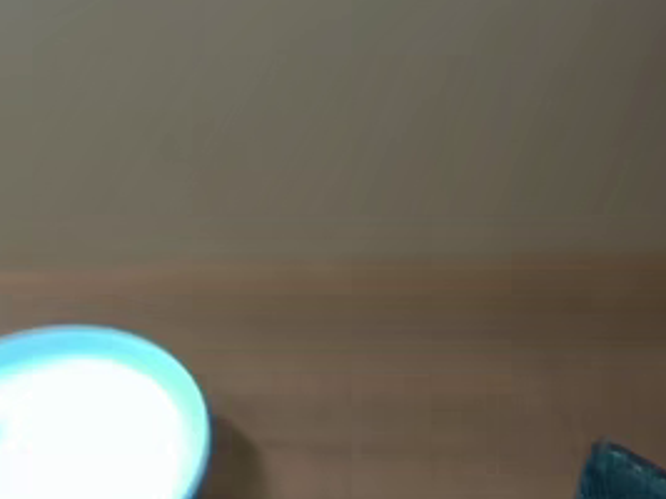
Input: Would you say pixel column 215, row 56 or pixel column 462, row 472 is farther from the camera?
[a] pixel column 462, row 472
[b] pixel column 215, row 56
Output: [b]
Input: What's the camera's distance to pixel column 51, row 452?
[a] 41.8 cm
[b] 90.8 cm
[c] 19.2 cm
[d] 8.9 cm
Output: [a]
Input: Does pixel column 178, row 88 lie farther from the camera than pixel column 81, row 353?
[a] No
[b] Yes
Output: [b]
